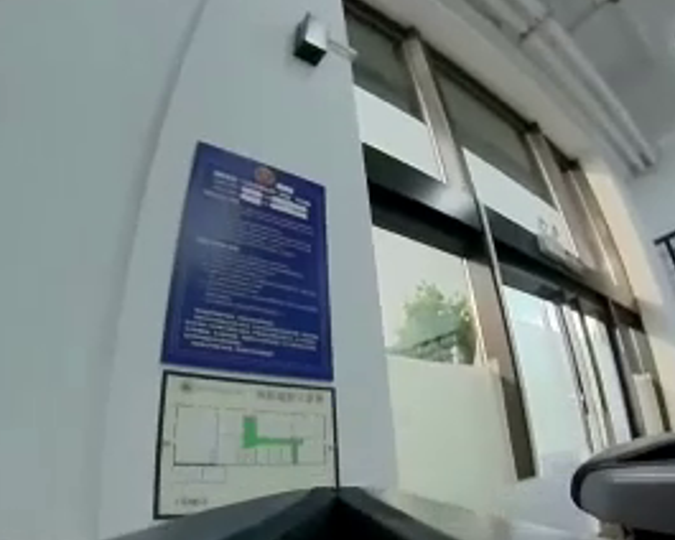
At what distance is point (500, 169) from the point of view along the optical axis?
9.197 feet

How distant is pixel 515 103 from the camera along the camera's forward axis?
342.8cm

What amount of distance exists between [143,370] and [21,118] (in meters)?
0.51

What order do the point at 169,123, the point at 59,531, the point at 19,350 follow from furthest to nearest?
1. the point at 169,123
2. the point at 19,350
3. the point at 59,531

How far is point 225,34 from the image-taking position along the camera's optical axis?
0.96 m

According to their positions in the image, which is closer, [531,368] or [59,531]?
[59,531]

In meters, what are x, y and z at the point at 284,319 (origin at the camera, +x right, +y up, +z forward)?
(-0.094, -0.087, 0.667)

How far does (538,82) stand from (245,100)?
3488mm

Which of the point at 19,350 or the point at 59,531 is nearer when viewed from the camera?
the point at 59,531

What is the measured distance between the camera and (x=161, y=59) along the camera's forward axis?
79.5cm

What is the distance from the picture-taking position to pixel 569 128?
3.71 meters

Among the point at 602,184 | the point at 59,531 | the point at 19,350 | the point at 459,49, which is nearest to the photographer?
the point at 59,531

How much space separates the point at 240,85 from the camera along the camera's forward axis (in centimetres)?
89.2

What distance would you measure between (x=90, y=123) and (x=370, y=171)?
3.336 ft

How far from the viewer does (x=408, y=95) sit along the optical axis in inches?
96.47

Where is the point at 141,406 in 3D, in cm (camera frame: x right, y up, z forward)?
(-27.3, -18.6, 47.7)

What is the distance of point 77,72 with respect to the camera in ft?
2.16

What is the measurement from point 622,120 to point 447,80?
8.328ft

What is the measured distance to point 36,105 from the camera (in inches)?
22.88

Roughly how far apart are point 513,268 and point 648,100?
14.339 feet

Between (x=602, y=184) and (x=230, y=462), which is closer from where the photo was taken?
(x=230, y=462)

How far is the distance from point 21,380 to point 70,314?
0.11 m

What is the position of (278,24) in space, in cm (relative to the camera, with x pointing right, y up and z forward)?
(-18.4, 79.3, 113.2)
